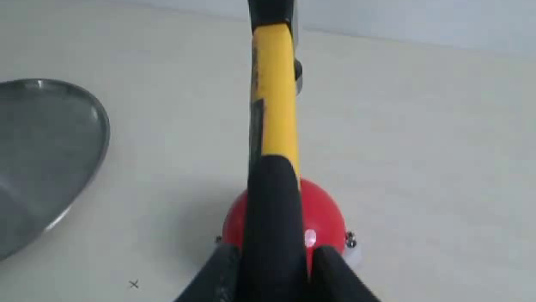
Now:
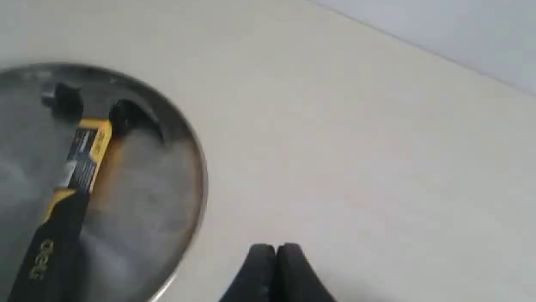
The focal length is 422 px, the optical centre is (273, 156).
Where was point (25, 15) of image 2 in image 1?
out of view
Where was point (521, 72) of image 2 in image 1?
[362, 28]
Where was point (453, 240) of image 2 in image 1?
[313, 143]
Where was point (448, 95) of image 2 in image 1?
[311, 56]
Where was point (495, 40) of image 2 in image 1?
[332, 8]
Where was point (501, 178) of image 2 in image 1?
[353, 100]
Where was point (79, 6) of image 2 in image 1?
[24, 53]
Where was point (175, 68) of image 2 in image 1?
[95, 76]
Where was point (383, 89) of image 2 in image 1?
hidden
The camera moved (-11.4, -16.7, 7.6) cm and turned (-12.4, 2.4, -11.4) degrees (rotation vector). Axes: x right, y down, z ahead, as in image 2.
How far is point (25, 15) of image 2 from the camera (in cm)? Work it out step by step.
Match in image 1: out of view, so can't triangulate
Depth ≈ 41.9 cm
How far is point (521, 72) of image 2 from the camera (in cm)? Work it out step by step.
Match in image 1: (362, 28)
Lens distortion: small
Without the rotation = (362, 28) rotated by (12.4, -2.4, 11.4) degrees = (386, -57)
Disparity in x = 386 - 521 = -135 px
Pixels from centre = 386 - 273 = 113 px
Depth = (focal length * move right - pixels from centre * move ahead) / disparity = (422 * (-11.4) - 113 * 7.6) / (-135) = (-4810.8 - 858.8) / (-135) = -5669.6 / (-135) = 42.0 cm
